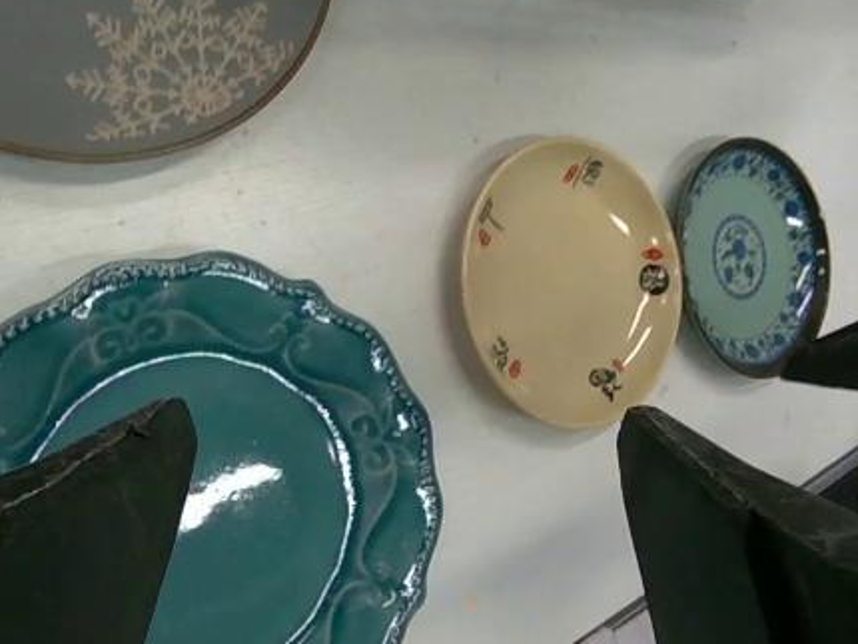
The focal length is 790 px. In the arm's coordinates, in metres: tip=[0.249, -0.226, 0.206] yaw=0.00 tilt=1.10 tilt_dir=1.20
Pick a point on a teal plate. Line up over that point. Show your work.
Teal plate: at (206, 525)
Where the gripper would land: (144, 413)
Gap right in the image ≈ 0.025 m
Gap up in the image ≈ -0.044 m
Image right, in the arm's axes = (cos(yaw), sin(yaw)) = (cos(0.00), sin(0.00)) = (1.000, 0.000)
Image up, in the arm's axes = (-sin(yaw), cos(yaw)) = (0.000, 1.000)
Move = gap right × image right + gap up × image up = 0.025 × (1.000, 0.000) + (-0.044) × (0.000, 1.000) = (0.025, -0.044) m
New position = tip + move = (0.249, -0.226) + (0.025, -0.044) = (0.274, -0.270) m
Distance to move = √(0.025² + (-0.044)²) = 0.051 m
Lined up to begin with (within 0.02 m)? 0.051 ≥ 0.02, so no
